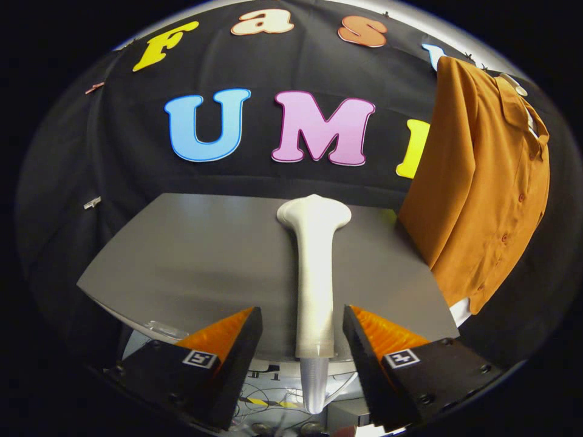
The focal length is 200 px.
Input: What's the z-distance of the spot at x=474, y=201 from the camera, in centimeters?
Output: 18.7 centimeters
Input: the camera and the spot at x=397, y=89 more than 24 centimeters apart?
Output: yes
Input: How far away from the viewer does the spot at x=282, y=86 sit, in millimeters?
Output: 547 millimeters
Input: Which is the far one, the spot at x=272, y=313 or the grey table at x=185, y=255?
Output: the grey table at x=185, y=255
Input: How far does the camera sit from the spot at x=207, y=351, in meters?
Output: 0.072 meters
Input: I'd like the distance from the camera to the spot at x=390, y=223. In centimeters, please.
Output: 34.7 centimeters
